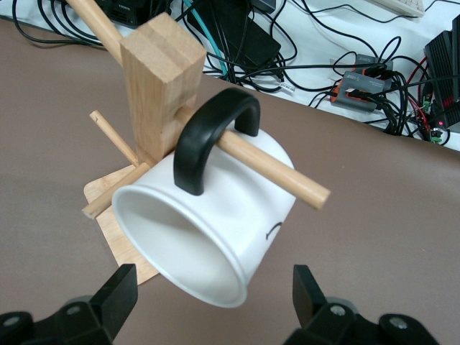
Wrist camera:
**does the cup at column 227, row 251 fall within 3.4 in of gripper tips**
yes

